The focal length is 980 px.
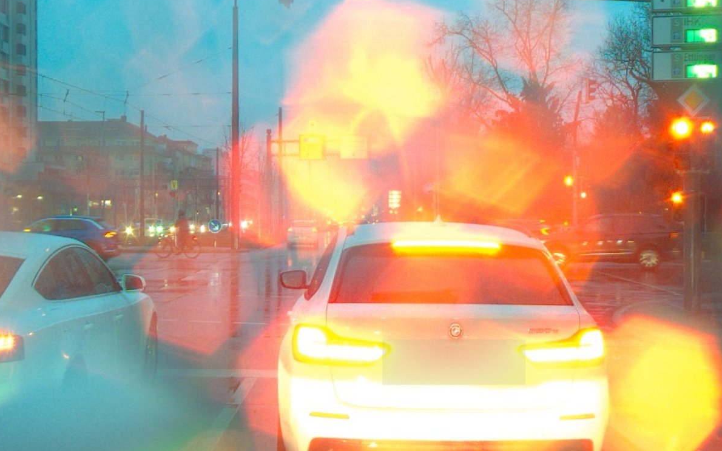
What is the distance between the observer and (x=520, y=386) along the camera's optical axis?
4846mm

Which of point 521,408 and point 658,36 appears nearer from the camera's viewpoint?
point 521,408

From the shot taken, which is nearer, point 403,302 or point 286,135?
point 403,302

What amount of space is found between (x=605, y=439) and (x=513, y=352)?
0.61 metres

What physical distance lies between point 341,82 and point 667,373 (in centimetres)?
6497

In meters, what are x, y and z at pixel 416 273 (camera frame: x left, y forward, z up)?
(-0.28, 4.91, -0.23)

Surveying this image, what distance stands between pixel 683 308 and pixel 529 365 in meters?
0.79

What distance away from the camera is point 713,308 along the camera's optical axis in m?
4.76

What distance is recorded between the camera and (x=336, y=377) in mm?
4877

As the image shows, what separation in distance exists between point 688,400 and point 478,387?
3.44 ft

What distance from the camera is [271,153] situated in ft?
227

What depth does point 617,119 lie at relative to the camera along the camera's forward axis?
1662cm

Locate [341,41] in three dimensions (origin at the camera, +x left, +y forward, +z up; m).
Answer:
(1.37, 68.51, 12.28)

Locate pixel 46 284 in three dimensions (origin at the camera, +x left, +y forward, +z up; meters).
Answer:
(1.74, 5.45, -0.31)

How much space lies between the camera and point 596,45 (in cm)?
1653

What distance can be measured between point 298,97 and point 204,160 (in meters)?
21.1

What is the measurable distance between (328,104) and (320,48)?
3760 millimetres

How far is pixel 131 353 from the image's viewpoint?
289 inches

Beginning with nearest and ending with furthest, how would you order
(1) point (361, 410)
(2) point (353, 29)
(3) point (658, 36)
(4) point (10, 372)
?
(1) point (361, 410) → (4) point (10, 372) → (3) point (658, 36) → (2) point (353, 29)

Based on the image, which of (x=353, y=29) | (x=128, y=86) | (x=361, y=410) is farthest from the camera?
(x=353, y=29)

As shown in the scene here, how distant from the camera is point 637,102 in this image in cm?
1652

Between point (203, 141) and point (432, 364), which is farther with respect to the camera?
point (203, 141)

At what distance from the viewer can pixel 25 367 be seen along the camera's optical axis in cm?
522
